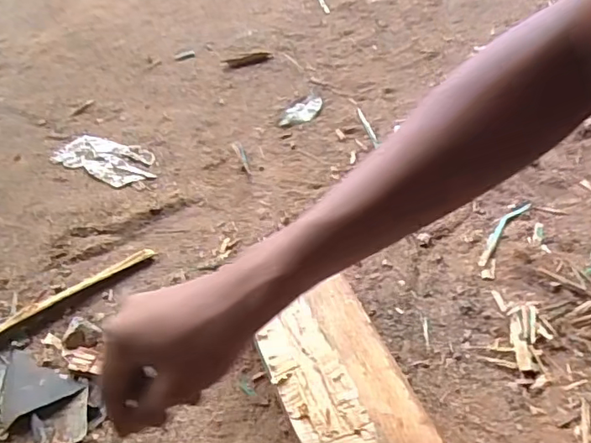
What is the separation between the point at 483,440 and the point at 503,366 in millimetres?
65

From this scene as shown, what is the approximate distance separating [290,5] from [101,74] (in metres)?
0.315

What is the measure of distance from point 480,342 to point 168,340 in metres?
0.277

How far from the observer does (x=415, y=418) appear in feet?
1.264

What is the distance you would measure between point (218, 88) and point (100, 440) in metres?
0.464

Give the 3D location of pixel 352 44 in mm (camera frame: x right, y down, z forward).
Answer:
(81, -254, 786)

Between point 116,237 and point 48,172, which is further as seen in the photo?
point 48,172

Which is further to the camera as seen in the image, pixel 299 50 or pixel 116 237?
pixel 299 50

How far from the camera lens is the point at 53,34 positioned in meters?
0.822

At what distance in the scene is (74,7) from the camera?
87.0 centimetres

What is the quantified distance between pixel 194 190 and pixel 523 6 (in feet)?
1.943

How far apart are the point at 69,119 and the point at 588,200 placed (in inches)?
23.91

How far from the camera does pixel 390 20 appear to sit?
0.824 meters

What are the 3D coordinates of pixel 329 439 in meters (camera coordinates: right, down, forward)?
(0.022, 0.142, 0.357)

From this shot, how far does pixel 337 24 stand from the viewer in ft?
2.681

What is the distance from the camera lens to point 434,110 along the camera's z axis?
310 mm

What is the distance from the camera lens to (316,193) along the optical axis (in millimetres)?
586

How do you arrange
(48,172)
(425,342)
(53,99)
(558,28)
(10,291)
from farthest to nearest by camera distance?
(53,99), (48,172), (10,291), (425,342), (558,28)

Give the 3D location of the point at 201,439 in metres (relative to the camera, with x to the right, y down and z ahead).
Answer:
(-0.071, 0.165, 0.413)

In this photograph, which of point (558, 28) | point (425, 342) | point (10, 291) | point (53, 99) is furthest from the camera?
point (53, 99)

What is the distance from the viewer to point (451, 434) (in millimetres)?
404

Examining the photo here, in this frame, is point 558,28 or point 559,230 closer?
point 558,28

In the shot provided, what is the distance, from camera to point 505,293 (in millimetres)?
483
